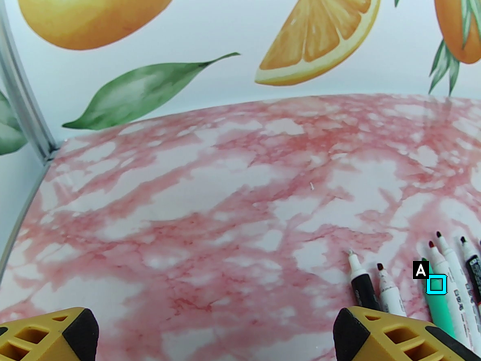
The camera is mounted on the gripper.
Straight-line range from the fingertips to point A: 7 in.
